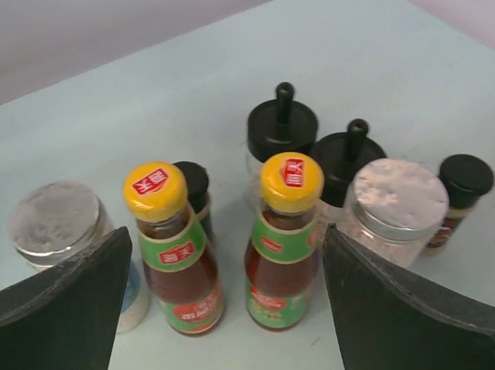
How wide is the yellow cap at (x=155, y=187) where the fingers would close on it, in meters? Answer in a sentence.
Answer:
Side to side, the width of the yellow cap at (x=155, y=187) is about 0.032 meters.
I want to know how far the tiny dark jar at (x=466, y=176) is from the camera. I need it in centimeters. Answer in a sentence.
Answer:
From where the picture was taken, the tiny dark jar at (x=466, y=176) is about 30.9 centimeters away.
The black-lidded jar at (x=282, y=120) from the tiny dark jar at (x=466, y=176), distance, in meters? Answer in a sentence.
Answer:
Measured point to point, the black-lidded jar at (x=282, y=120) and the tiny dark jar at (x=466, y=176) are 0.149 meters apart.
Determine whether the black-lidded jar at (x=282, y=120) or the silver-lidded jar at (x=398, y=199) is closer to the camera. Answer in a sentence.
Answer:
Comparing how far the black-lidded jar at (x=282, y=120) and the silver-lidded jar at (x=398, y=199) are from the camera, the nearer is the silver-lidded jar.
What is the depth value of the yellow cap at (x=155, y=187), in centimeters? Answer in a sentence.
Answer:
The yellow cap at (x=155, y=187) is at a depth of 20.8 centimeters.
